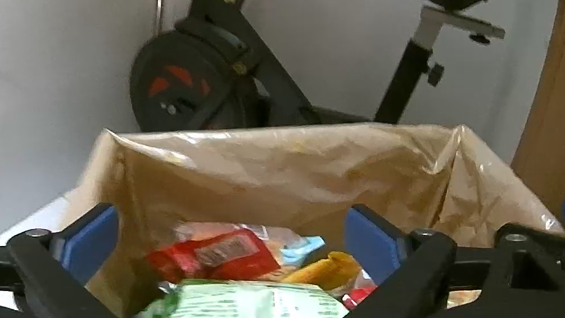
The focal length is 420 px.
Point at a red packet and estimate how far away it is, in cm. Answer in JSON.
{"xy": [231, 256], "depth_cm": 25.2}
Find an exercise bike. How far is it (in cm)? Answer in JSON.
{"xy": [209, 73], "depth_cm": 117.6}
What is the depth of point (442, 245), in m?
0.09
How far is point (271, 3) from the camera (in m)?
1.35
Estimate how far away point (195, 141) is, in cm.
30.6
